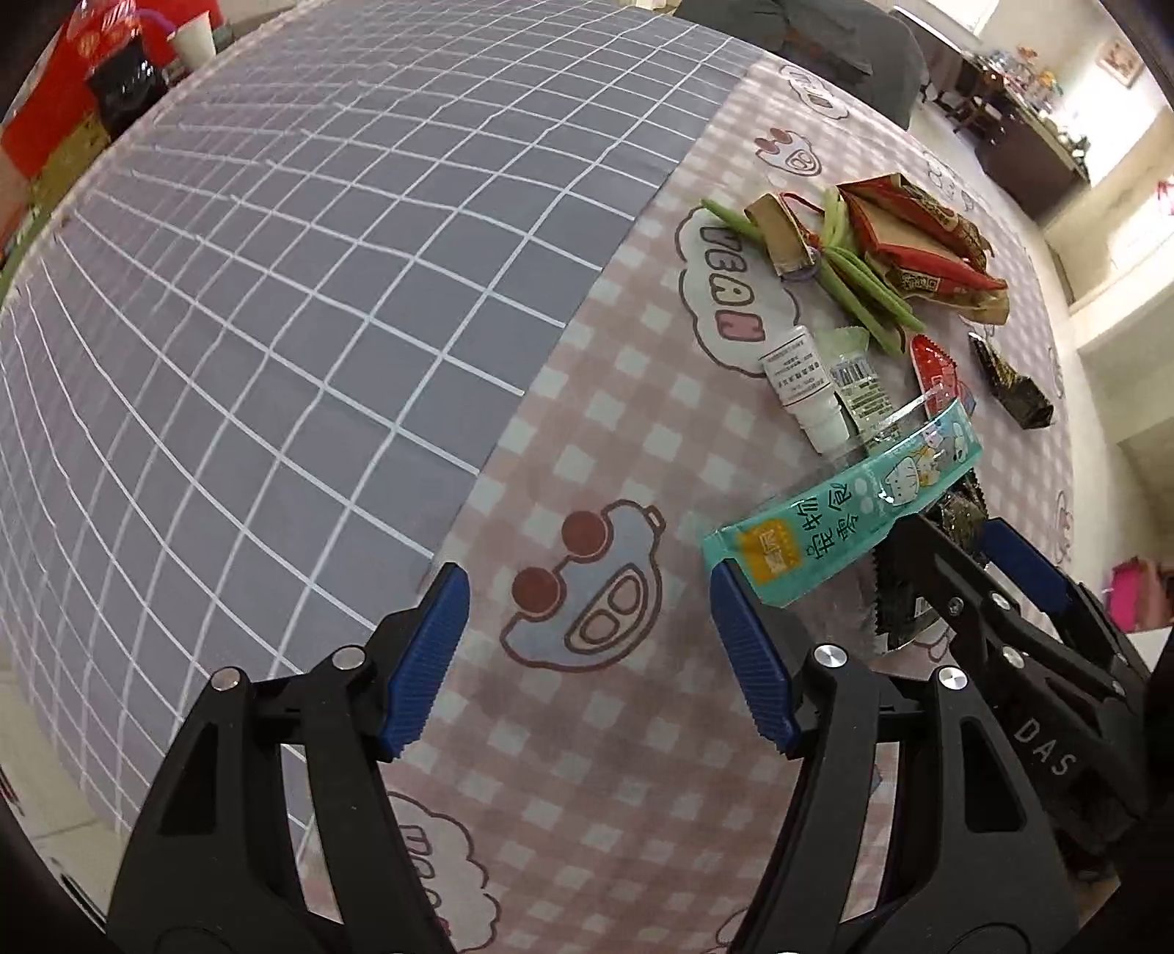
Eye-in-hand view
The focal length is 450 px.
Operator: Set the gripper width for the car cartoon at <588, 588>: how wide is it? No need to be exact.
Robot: 5 cm.
